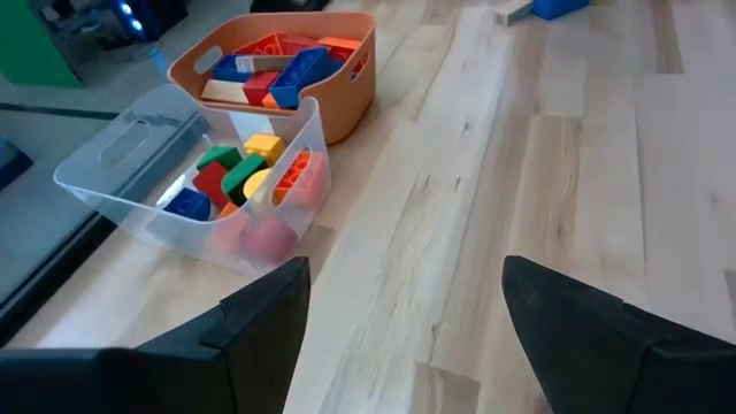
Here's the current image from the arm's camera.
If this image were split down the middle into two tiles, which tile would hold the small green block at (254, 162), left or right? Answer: left
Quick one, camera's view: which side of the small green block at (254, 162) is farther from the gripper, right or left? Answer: left
